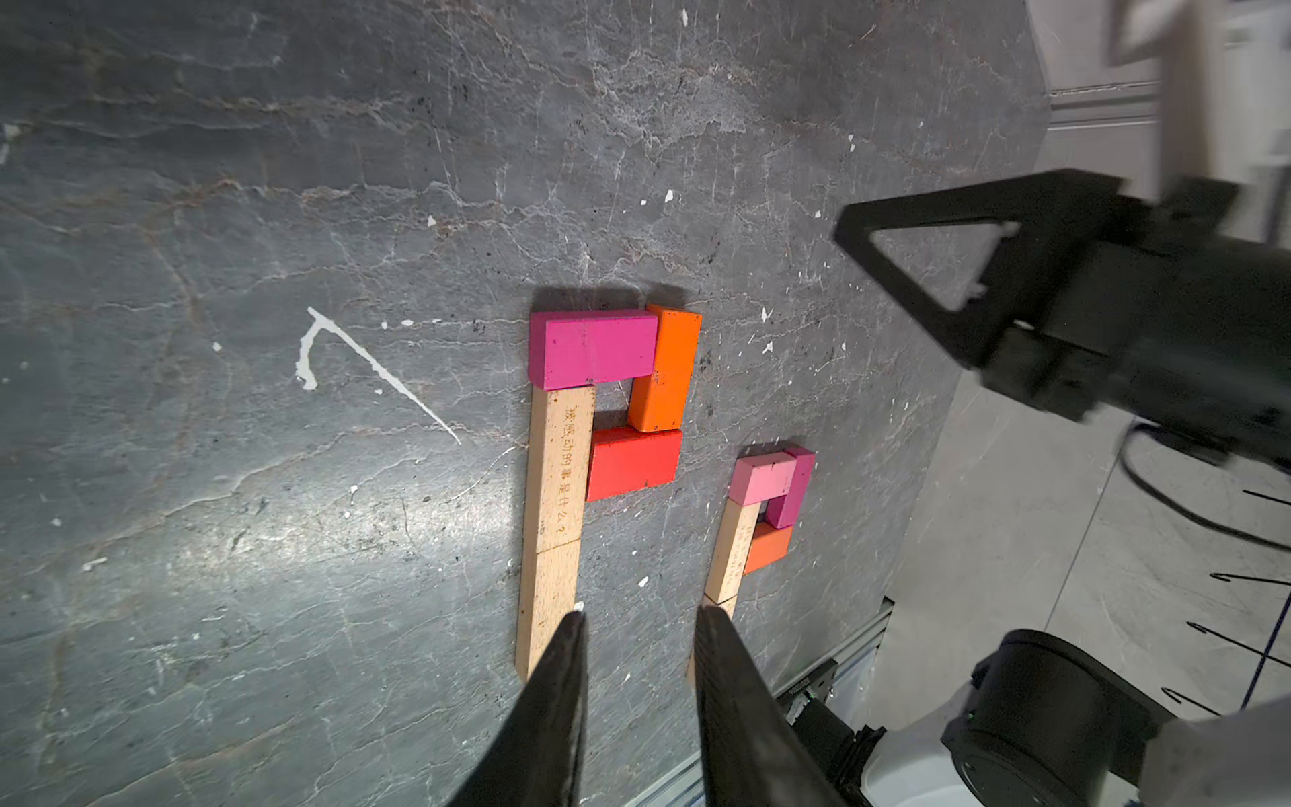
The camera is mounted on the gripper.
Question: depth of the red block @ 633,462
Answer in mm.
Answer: 233 mm

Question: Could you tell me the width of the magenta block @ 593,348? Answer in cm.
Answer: 3.1 cm

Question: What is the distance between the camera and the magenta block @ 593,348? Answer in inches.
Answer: 7.7 in

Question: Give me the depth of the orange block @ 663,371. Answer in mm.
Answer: 230 mm

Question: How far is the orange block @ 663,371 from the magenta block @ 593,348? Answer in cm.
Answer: 4.7 cm

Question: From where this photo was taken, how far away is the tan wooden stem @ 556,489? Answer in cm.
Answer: 20.6 cm

